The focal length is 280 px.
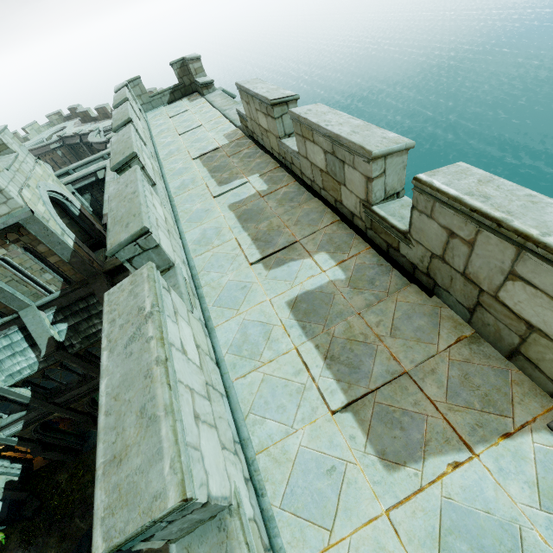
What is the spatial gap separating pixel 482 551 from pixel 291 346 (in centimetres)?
226

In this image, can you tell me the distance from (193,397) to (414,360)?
2.28m

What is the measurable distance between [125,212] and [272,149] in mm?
4116

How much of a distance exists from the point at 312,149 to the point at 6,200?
11.1 m

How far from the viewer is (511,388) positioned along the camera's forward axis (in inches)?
104

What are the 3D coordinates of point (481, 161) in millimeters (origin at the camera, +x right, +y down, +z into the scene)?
(32958, -18526, 44406)

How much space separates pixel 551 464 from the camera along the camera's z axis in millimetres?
2246

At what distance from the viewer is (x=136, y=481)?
1.68m

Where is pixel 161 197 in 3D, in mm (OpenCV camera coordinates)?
(-2435, -1669, 5836)

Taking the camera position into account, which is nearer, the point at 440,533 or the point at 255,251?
the point at 440,533

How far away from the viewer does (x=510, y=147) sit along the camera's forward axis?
4403cm

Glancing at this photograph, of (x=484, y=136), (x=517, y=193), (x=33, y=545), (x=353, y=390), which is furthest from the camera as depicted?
(x=484, y=136)

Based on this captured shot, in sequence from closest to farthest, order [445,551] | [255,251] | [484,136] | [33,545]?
1. [445,551]
2. [255,251]
3. [33,545]
4. [484,136]

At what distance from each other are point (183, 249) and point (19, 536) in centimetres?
2330

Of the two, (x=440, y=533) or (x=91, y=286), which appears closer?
(x=440, y=533)

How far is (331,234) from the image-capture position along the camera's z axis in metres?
4.61

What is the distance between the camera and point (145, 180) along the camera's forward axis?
16.5 ft

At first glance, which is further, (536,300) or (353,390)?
(353,390)

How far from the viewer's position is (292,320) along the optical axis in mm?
3730

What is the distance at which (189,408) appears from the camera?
212cm

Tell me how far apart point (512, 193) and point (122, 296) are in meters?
3.81

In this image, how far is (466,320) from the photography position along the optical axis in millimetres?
3096

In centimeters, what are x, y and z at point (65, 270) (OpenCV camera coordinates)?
(-928, -25, 1214)
